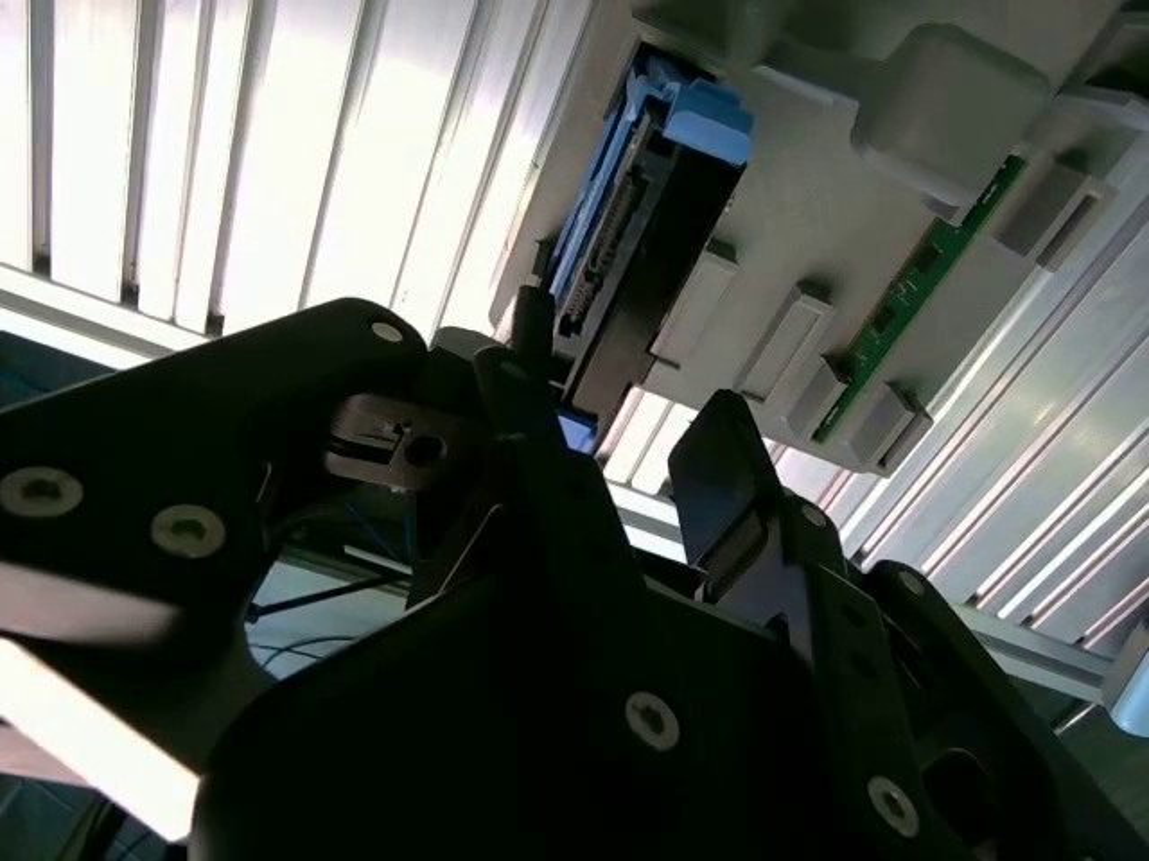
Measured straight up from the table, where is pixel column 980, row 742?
~241mm
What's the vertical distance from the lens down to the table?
~301mm
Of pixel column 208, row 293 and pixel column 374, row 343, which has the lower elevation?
Pixel column 208, row 293
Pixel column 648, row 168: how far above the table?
~152mm
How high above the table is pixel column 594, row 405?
~153mm
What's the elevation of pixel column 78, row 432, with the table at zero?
~245mm
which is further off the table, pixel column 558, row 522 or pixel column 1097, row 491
Pixel column 558, row 522
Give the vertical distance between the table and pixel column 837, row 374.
~20mm
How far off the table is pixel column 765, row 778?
~259mm
